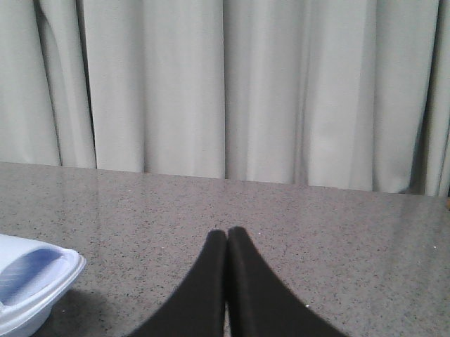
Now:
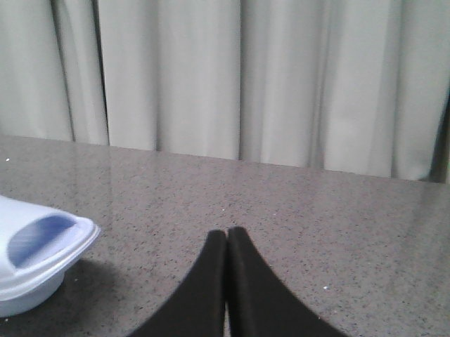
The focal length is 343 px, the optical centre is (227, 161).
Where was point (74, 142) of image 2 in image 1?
[61, 166]
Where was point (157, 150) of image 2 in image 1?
[145, 172]
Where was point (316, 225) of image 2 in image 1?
[299, 242]
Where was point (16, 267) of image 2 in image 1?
[4, 304]
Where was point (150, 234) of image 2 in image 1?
[137, 260]
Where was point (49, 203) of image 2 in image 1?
[36, 232]
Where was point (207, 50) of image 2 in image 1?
[190, 74]
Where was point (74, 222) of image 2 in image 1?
[60, 254]
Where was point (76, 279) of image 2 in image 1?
[63, 310]
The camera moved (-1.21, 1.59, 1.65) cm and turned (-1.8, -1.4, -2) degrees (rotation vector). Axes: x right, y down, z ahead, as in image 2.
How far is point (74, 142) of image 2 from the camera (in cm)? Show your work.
In image 1: (61, 166)
Lens distortion: small
With the camera's turn undone = (61, 166) rotated by (1.8, 1.4, 2) degrees = (71, 150)
Disparity in y = 150 − 142 = 8 px, too small to triangulate
Depth by eye ≈ 72.2 cm
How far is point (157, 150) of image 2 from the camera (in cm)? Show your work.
In image 1: (145, 172)
Lens distortion: small
With the camera's turn undone = (145, 172) rotated by (1.8, 1.4, 2) degrees = (154, 158)
Disparity in y = 158 − 150 = 8 px, too small to triangulate
Depth by eye ≈ 72.9 cm
